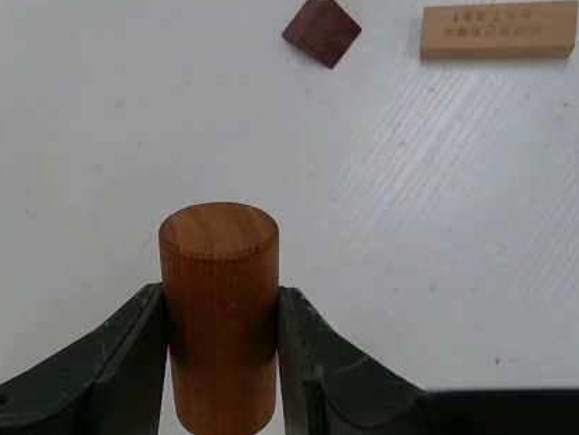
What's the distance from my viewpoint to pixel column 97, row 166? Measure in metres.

0.363 metres.

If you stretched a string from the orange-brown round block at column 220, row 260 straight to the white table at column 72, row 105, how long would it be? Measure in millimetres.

302 millimetres.

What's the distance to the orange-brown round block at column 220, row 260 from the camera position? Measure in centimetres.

12.0 centimetres.

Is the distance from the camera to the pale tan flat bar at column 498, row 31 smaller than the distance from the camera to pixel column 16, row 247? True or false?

True.

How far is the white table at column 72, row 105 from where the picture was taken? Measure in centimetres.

37.4 centimetres.

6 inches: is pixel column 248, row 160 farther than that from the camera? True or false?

True.

